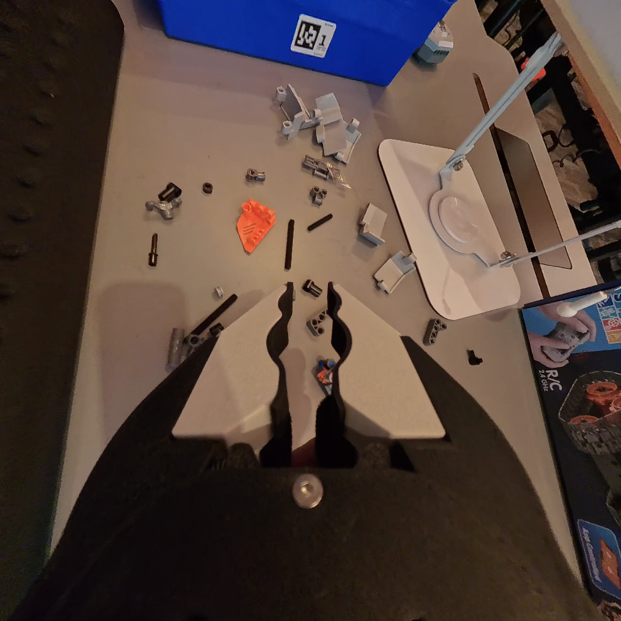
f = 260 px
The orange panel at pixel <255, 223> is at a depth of eight inches.
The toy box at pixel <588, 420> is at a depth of ten inches.
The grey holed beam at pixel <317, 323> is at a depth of eight inches.
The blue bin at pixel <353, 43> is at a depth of eleven inches.
